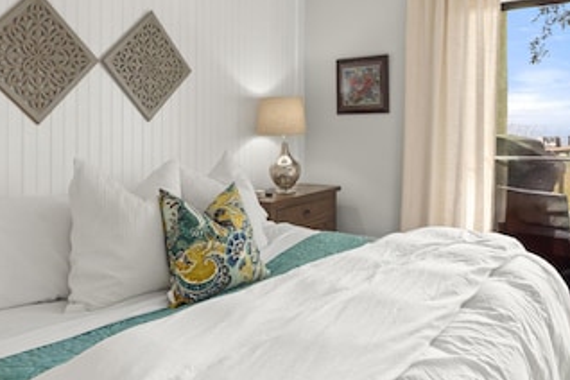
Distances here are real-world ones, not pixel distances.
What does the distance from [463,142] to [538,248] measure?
2.71 ft

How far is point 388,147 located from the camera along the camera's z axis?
394cm

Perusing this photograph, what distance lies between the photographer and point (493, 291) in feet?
5.49

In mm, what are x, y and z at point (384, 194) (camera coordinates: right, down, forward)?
(710, 31, 3965)

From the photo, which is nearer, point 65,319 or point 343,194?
point 65,319

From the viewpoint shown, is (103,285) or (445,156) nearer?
(103,285)

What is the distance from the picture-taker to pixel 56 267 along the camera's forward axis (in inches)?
77.8

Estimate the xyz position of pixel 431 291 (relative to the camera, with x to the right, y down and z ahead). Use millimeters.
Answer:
(435, 299, 1654)

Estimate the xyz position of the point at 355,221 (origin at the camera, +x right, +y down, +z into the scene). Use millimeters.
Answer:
(528, 230, 4129)

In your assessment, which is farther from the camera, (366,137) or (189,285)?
(366,137)

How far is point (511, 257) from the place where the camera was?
2103 millimetres

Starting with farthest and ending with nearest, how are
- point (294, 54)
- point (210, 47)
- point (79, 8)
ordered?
point (294, 54), point (210, 47), point (79, 8)

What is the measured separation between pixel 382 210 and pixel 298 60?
4.31ft

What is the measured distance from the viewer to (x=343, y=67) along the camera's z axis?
13.5ft

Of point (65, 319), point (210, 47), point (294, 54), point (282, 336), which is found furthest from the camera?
point (294, 54)

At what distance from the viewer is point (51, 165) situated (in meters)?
2.77

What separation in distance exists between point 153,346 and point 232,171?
1556 mm

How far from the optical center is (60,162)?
281 centimetres

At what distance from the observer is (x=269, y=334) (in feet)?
4.30

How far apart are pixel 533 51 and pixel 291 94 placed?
1.71 meters

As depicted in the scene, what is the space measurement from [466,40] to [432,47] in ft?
0.76

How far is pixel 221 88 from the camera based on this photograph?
3.66 metres

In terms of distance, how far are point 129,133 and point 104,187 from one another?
1184 millimetres
